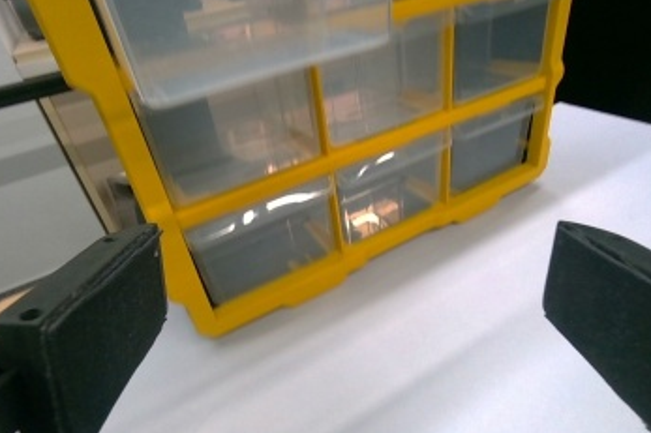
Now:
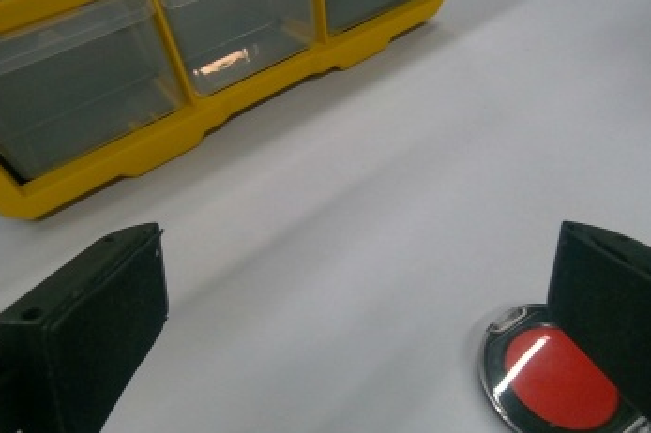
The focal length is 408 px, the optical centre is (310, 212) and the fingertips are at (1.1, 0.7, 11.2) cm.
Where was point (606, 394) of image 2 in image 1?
out of view
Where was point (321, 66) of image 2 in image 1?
[443, 221]
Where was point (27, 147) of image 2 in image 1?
[223, 280]
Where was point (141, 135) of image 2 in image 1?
[301, 275]
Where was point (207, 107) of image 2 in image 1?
[352, 253]
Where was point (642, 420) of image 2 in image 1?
out of view
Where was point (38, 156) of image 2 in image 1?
[227, 286]
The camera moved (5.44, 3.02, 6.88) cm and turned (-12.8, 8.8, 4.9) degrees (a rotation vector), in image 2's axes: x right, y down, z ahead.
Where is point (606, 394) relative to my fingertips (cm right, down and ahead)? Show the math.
In image 1: out of view, so can't triangulate
Depth by eye ~ 15.3 cm
Right of the camera ~ 11.3 cm
Down from the camera ~ 6.9 cm
From the fingertips = (right, down, depth) - fingertips = (11.3, 6.9, 15.3) - (1.1, 0.7, 11.2) = (10.2, 6.2, 4.1) cm
Would the fingertips close on that exact spot? no
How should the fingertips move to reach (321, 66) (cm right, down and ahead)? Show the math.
In image 1: (443, 221)
Lens distortion: small
Without the rotation = (443, 221) rotated by (12.8, -8.8, -4.9) degrees = (375, 121)
Shift in y = 121 - 66 = 55 px
Pixels from centre = 121 - 212 = -91 px
Depth = (focal length * move down - pixels from centre * move ahead) / shift = (408 * 3.02 - (-91) * 6.88) / 55 = (1232.16 - (-626.08)) / 55 = 1858.24 / 55 = 33.8 cm
Right of the camera = (x - centre x) * depth / focal length = (321 - 310) * 33.8 / 408 = 0.9 cm
Down from the camera = (y - centre y) * depth / focal length = (66 - 212) * 33.8 / 408 = -12.1 cm
From the fingertips = (right, down, depth) - fingertips = (0.9, -12.1, 33.8) - (1.1, 0.7, 11.2) = (-0.2, -12.8, 22.6) cm
Would the fingertips close on that exact spot? no
